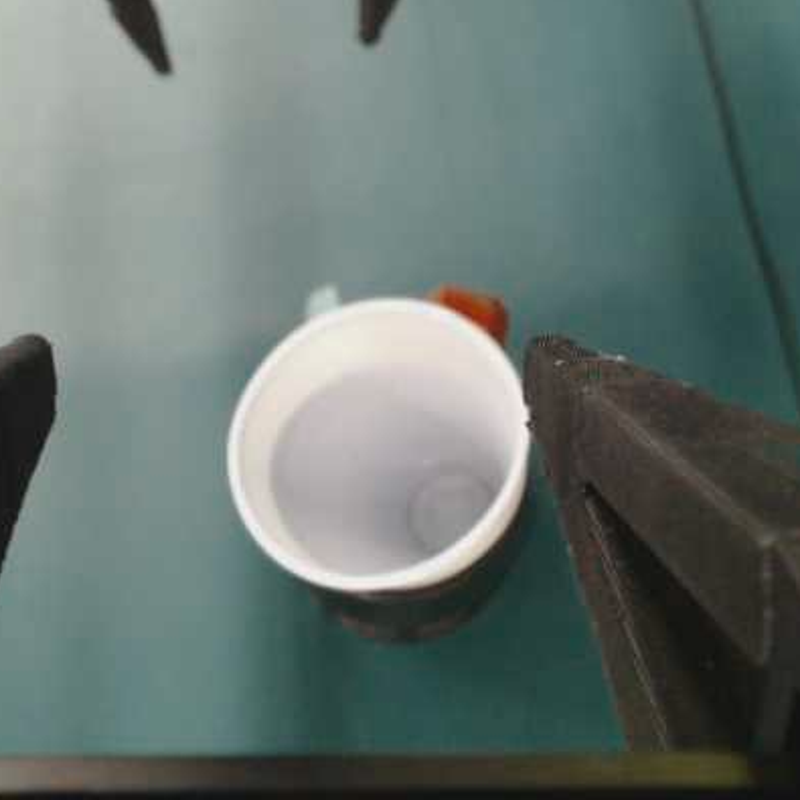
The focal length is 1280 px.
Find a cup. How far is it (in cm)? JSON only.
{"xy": [381, 452], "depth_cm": 38.9}
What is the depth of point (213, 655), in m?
0.396
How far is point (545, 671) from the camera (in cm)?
38.7
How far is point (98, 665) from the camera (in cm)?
39.8
